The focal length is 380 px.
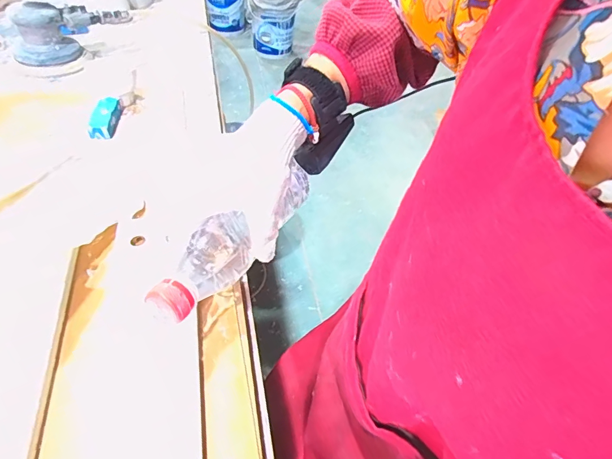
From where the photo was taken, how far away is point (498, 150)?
0.139 meters

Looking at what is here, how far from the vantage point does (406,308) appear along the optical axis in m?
0.193

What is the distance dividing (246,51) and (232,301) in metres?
2.558

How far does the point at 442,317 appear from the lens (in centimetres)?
16.8

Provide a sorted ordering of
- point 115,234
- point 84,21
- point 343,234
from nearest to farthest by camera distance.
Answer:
point 115,234 → point 84,21 → point 343,234

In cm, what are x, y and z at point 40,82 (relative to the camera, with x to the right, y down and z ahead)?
(-40.8, -22.6, 58.9)

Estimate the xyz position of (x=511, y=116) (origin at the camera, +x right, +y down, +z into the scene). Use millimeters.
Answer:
(73, -40, 136)

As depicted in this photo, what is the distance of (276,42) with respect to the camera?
248.8cm

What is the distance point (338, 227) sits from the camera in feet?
4.857

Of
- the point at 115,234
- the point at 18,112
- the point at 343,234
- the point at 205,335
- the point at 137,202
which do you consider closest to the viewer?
the point at 205,335

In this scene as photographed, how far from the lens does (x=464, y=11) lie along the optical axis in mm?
208

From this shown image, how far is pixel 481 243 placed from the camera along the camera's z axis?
0.144 m

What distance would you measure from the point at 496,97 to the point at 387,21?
0.655 ft

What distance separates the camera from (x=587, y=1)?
130mm

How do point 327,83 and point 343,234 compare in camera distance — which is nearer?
point 327,83

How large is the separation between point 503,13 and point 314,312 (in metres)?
1.204

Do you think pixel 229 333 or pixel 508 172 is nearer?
pixel 508 172

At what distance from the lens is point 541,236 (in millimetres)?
123

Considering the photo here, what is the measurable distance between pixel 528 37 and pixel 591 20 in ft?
0.064

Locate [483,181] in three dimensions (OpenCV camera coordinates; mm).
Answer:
(67, -18, 144)

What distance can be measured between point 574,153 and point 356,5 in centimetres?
27.5

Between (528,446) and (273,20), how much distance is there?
261.2cm

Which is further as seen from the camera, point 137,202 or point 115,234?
point 137,202
